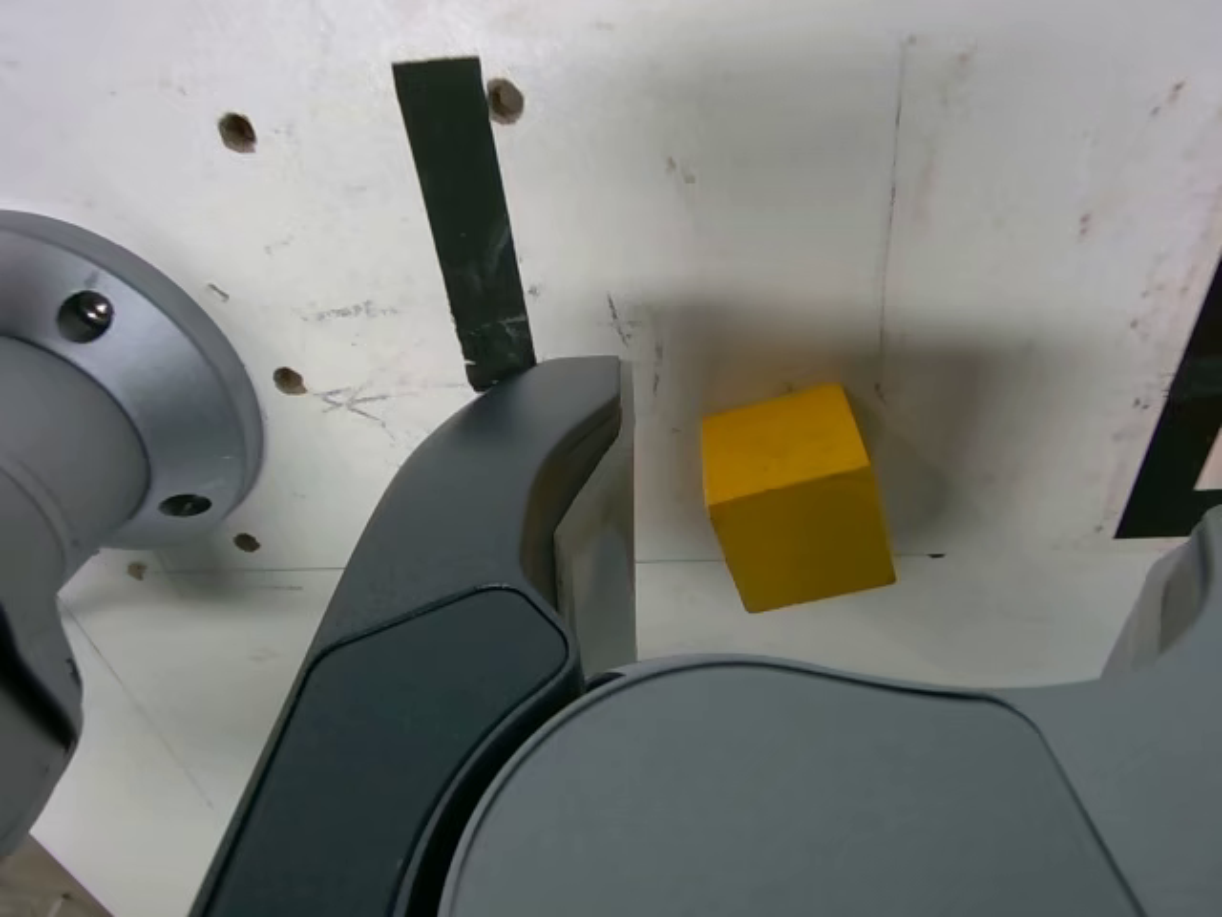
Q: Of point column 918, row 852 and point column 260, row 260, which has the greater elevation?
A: point column 918, row 852
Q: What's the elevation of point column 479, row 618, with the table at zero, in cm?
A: 12.9 centimeters
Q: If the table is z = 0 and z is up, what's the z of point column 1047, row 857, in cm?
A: 15.4 centimeters
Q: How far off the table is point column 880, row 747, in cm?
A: 14.6 centimeters
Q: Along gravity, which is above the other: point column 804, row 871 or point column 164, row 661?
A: point column 804, row 871
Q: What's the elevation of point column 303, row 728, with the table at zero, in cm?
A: 14.1 centimeters
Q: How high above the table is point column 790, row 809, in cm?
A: 15.0 centimeters
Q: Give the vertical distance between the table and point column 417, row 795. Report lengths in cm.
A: 14.7 centimeters
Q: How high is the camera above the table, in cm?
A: 18.0 centimeters
